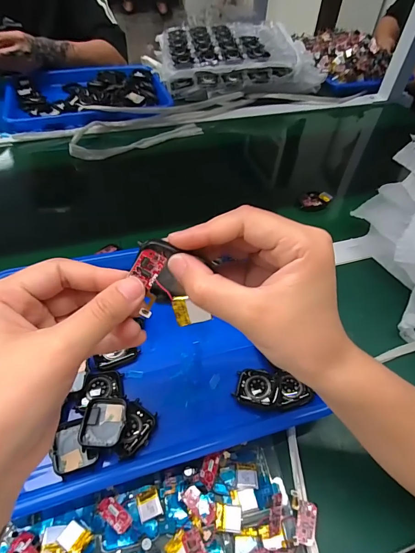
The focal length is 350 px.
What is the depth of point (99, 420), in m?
0.30
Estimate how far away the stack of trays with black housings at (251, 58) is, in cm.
82.0
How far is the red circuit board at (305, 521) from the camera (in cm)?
28.2
